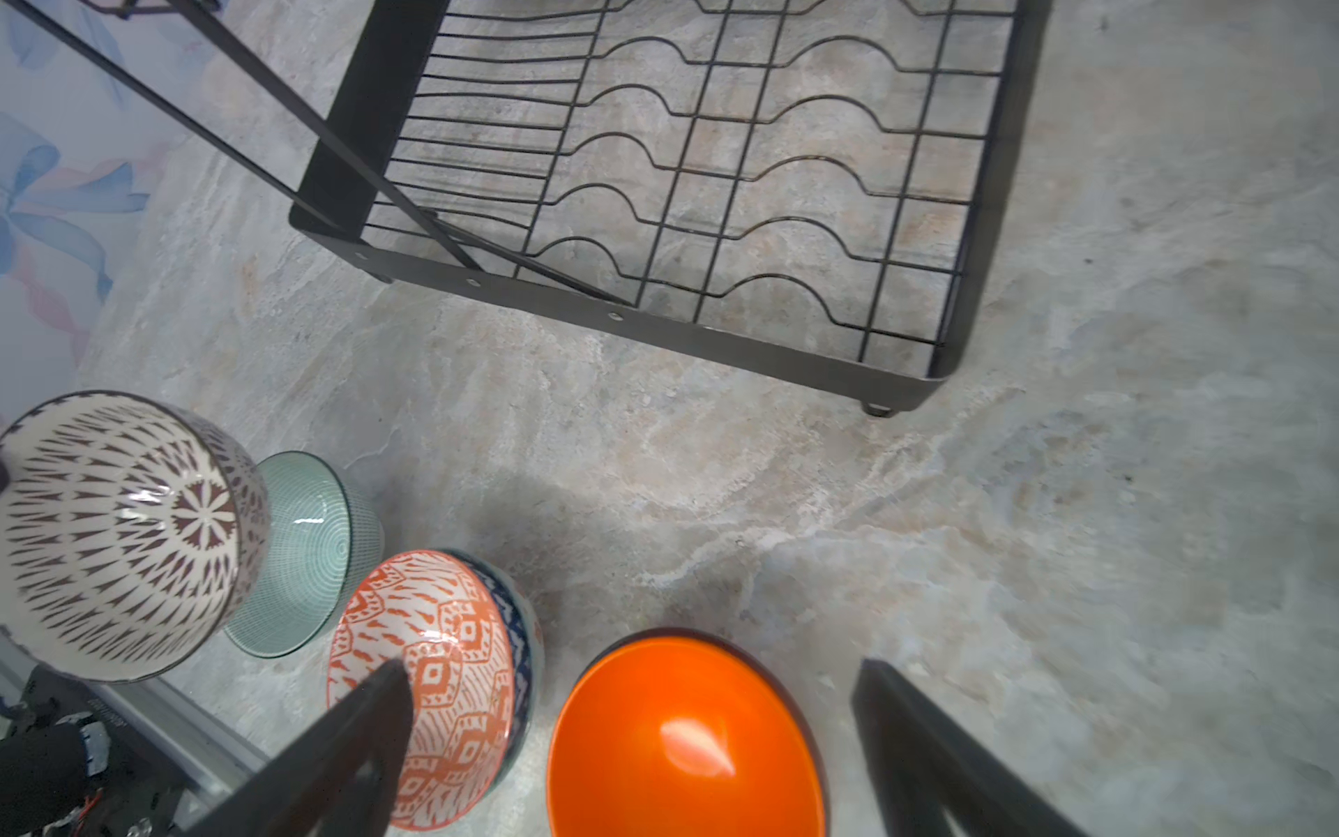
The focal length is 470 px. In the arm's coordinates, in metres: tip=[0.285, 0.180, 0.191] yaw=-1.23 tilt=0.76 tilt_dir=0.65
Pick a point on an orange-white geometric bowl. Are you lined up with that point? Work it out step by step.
Orange-white geometric bowl: at (420, 614)
Spot straight below the gripper: (718, 594)
Error right in the picture ≈ -0.170 m
Error up in the picture ≈ -0.012 m
Picture right, in the arm's axes = (cos(yaw), sin(yaw)) = (cos(-1.23), sin(-1.23)) = (0.334, -0.942)
Picture up, in the arm's axes = (-sin(yaw), cos(yaw)) = (0.942, 0.334)
Move = error right × picture right + error up × picture up = -0.170 × (0.334, -0.942) + (-0.012) × (0.942, 0.334) = (-0.068, 0.156) m
New position = tip + move = (0.285, 0.180) + (-0.068, 0.156) = (0.217, 0.336) m
Length of the move = √((-0.068)² + 0.156²) = 0.170 m
Lined up (within 0.02 m)? 0.170 ≥ 0.02, so no
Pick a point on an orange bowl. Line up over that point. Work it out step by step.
Orange bowl: at (681, 751)
Spot straight below the gripper: (718, 594)
Error right in the picture ≈ -0.016 m
Error up in the picture ≈ -0.062 m
Picture right, in the arm's axes = (cos(yaw), sin(yaw)) = (cos(-1.23), sin(-1.23)) = (0.334, -0.942)
Picture up, in the arm's axes = (-sin(yaw), cos(yaw)) = (0.942, 0.334)
Move = error right × picture right + error up × picture up = -0.016 × (0.334, -0.942) + (-0.062) × (0.942, 0.334) = (-0.064, -0.006) m
New position = tip + move = (0.285, 0.180) + (-0.064, -0.006) = (0.221, 0.174) m
Length of the move = √((-0.064)² + (-0.006)²) = 0.064 m
Lined up already (within 0.02 m)? 0.064 ≥ 0.02, so no
